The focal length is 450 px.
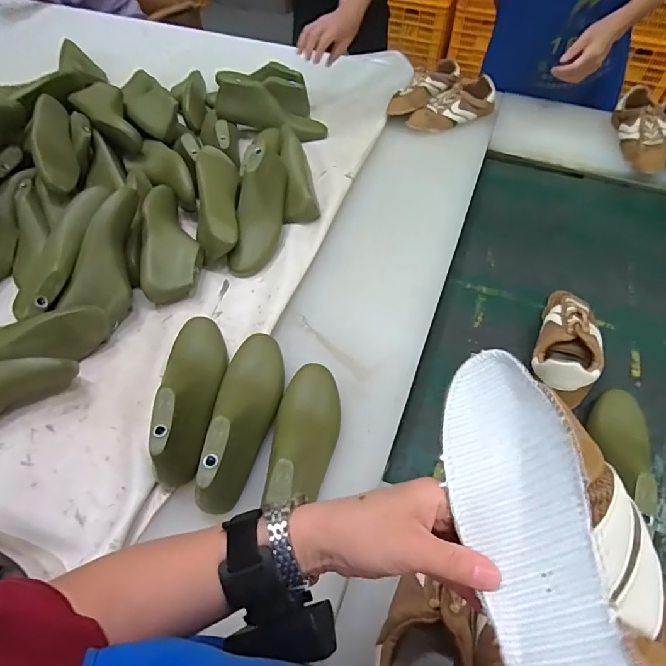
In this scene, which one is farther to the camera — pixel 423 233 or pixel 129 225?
pixel 423 233

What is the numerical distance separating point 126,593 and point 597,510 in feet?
0.922

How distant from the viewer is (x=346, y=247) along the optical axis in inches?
32.45

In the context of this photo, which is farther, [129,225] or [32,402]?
[129,225]

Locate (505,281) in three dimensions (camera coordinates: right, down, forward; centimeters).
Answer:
(31.8, -9.6, 83.2)

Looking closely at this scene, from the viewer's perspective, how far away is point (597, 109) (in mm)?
1119

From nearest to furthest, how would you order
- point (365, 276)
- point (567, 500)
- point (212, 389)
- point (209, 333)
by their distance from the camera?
1. point (567, 500)
2. point (212, 389)
3. point (209, 333)
4. point (365, 276)

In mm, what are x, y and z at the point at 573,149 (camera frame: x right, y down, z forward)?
(548, -417, 1026)

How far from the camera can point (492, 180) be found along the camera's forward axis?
0.990 metres

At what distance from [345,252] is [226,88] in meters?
0.474

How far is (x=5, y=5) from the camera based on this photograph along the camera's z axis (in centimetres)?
137.1

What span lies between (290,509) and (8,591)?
163 mm

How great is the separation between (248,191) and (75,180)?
31.4cm

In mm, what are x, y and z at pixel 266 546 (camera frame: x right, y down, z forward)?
(-42, 135, 287)

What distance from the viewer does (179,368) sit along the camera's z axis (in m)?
0.610

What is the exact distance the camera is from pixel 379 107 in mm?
1106

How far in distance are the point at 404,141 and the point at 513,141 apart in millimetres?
262

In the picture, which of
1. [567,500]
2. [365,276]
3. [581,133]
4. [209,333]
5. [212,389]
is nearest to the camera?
[567,500]

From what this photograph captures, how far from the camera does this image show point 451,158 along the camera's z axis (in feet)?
3.277

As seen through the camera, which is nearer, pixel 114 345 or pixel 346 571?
pixel 346 571

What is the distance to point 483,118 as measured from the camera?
3.583 ft

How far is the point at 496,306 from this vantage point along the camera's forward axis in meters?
0.801

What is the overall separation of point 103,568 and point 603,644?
0.291 m
